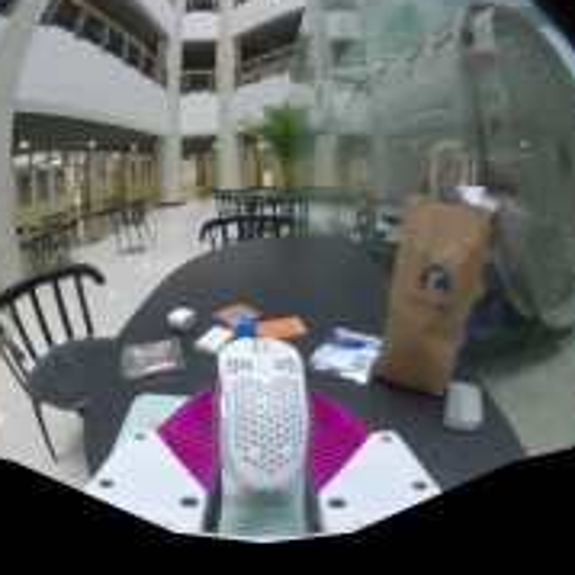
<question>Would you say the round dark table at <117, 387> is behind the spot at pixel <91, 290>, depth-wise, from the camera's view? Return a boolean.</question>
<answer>false</answer>
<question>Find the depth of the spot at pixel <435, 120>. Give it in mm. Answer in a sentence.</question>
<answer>The spot at pixel <435, 120> has a depth from the camera of 1161 mm.</answer>
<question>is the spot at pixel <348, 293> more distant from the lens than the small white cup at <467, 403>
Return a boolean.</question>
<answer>true</answer>
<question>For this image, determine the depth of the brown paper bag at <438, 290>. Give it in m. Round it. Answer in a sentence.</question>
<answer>The range from the camera to the brown paper bag at <438, 290> is 0.33 m.</answer>
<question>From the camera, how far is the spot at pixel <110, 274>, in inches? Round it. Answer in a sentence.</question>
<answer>The z-distance from the camera to the spot at pixel <110, 274> is 117 in.</answer>
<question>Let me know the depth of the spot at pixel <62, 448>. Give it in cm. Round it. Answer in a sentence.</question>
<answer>From the viewpoint of this photo, the spot at pixel <62, 448> is 86 cm away.</answer>
